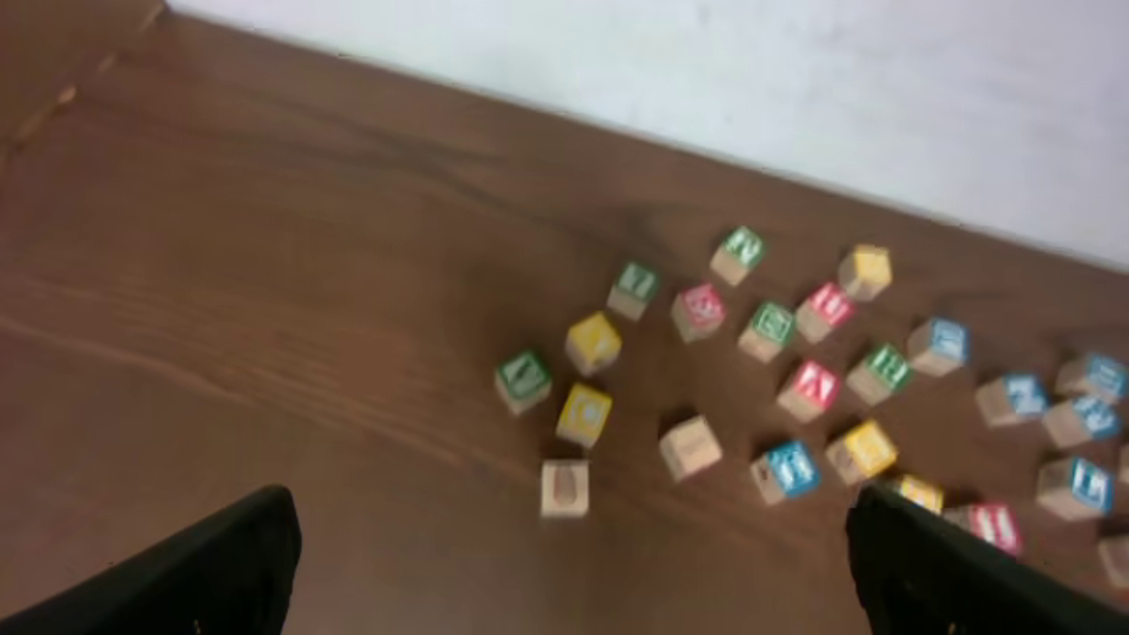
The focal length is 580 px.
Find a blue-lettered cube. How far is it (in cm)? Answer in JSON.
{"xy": [939, 344], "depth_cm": 45.7}
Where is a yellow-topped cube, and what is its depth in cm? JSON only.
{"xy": [593, 343], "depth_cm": 42.7}
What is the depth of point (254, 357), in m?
0.428
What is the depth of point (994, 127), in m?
0.467
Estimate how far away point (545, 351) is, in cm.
45.3
